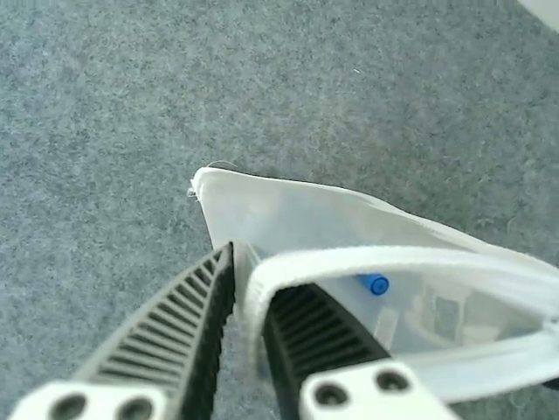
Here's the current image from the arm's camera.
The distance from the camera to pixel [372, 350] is 8.6 centimeters.
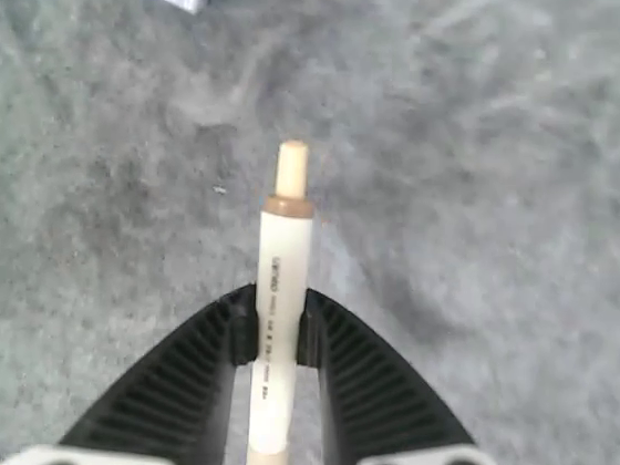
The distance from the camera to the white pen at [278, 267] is 12.1 centimeters.
